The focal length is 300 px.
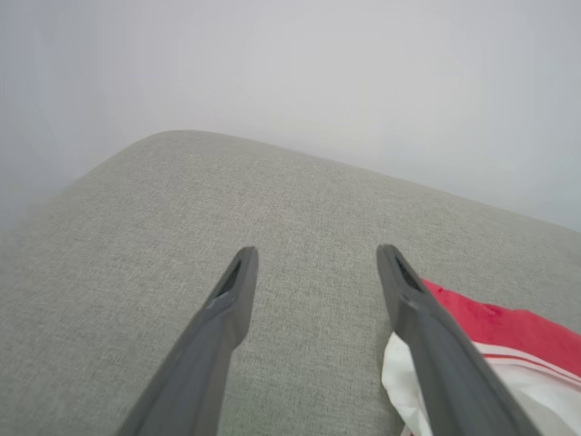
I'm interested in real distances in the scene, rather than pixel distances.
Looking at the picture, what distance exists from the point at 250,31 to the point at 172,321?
431 mm

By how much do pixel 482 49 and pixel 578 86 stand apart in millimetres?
178

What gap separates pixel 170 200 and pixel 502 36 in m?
0.501

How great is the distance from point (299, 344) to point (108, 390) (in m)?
0.109

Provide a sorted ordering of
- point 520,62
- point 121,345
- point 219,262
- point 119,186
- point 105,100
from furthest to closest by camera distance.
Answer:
point 105,100 → point 520,62 → point 119,186 → point 219,262 → point 121,345

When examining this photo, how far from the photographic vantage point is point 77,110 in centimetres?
58.3

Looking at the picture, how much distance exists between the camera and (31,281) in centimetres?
21.6

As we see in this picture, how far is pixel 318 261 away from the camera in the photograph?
24.6cm

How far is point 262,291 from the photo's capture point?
0.222m

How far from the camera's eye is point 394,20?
0.405 meters

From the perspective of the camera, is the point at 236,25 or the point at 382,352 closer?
the point at 382,352

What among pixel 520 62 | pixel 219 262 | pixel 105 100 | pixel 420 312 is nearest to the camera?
pixel 420 312

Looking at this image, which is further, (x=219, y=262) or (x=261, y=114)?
(x=261, y=114)

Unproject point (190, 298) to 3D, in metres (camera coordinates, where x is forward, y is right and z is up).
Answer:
(0.213, -0.068, -0.056)

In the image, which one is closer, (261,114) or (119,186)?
(119,186)

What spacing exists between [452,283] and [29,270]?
1.053 feet

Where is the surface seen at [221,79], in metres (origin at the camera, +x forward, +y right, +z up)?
(0.503, -0.115, 0.234)

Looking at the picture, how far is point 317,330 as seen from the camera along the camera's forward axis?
0.666ft

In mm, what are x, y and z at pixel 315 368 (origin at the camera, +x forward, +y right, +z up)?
(186, 16, -94)

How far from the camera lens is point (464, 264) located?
0.821 feet

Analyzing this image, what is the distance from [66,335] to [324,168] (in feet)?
0.904

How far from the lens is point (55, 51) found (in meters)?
0.513

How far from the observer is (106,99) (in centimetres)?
56.0
